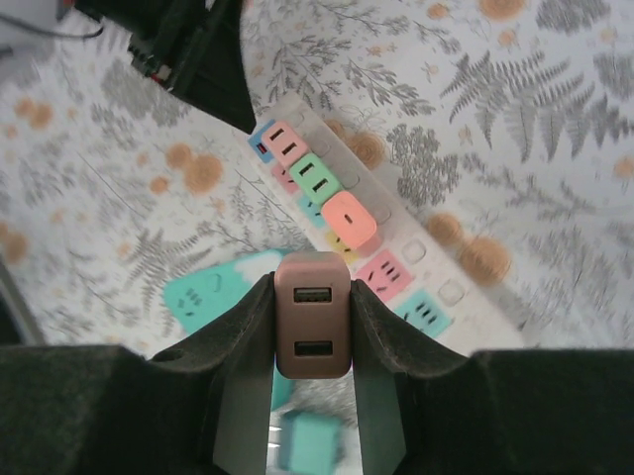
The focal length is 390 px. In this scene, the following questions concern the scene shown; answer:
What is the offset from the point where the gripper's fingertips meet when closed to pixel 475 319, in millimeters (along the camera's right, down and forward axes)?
(116, 41, 133)

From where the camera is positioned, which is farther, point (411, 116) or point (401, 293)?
point (411, 116)

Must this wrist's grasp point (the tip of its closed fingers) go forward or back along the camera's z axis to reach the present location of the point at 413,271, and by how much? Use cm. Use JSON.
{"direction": "forward", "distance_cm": 15.3}

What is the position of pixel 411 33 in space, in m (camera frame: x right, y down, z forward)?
(0.093, -0.203, 0.387)

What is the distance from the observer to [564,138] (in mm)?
323

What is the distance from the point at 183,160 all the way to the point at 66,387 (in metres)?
0.430

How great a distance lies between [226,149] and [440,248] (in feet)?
0.815

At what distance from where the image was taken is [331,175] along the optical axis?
0.292 meters

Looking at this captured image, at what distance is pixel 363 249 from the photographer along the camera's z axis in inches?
12.53

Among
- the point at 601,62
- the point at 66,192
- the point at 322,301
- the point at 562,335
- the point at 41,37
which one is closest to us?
the point at 322,301

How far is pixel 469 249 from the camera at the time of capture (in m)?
0.324

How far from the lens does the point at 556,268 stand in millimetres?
302

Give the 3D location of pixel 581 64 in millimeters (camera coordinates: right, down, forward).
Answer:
(227, -148, 333)

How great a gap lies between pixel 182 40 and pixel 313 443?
308 mm

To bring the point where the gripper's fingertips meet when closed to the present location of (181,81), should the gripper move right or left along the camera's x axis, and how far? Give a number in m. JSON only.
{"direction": "left", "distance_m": 0.095}

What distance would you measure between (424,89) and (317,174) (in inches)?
6.16

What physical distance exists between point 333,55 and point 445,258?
9.76 inches

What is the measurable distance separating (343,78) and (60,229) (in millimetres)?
372

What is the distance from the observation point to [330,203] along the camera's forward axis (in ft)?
0.950

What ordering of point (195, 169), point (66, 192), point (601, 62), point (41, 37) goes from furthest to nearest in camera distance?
1. point (41, 37)
2. point (66, 192)
3. point (195, 169)
4. point (601, 62)

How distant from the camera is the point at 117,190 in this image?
1.475 ft

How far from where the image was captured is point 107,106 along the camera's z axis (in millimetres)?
487

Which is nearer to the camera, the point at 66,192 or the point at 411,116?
the point at 411,116

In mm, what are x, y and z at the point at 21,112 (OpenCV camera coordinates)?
(-412, -171, 534)

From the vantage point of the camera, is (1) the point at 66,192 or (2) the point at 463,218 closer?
(2) the point at 463,218

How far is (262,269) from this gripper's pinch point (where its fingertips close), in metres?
0.178

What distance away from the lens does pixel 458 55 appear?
14.47 inches
